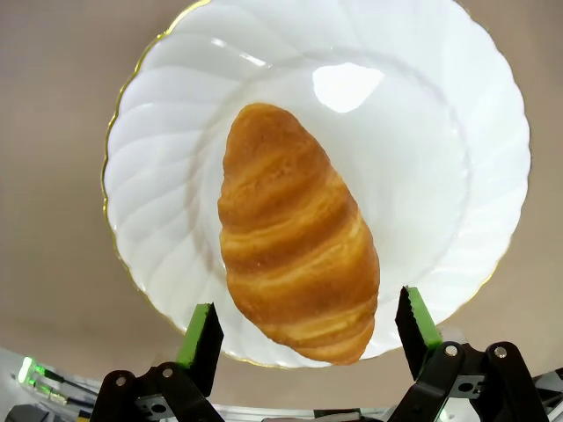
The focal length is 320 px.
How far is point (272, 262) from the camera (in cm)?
12.0
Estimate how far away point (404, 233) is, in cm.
16.3
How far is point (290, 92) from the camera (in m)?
0.123
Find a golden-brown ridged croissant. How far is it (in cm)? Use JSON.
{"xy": [300, 257], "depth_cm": 11.9}
